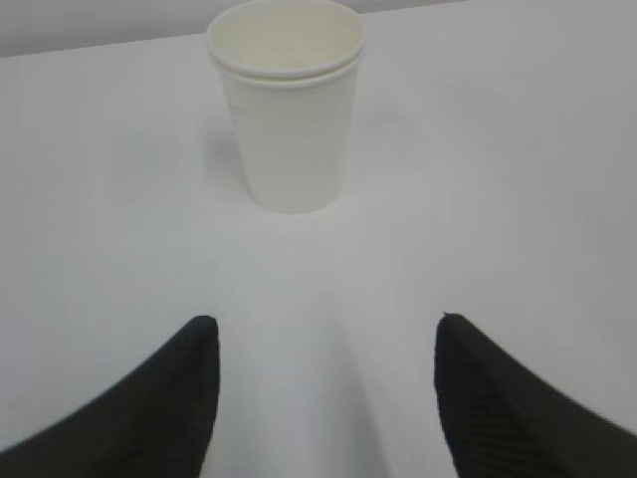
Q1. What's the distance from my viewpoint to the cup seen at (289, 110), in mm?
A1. I'd estimate 204 mm.

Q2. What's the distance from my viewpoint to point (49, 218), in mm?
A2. I'd estimate 253 mm.

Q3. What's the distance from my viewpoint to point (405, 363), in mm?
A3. I'd estimate 192 mm.

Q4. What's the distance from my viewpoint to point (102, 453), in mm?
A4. I'd estimate 66 mm.

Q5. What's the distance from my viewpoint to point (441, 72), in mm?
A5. I'd estimate 363 mm.

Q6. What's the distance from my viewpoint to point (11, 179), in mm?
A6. I'd estimate 276 mm.

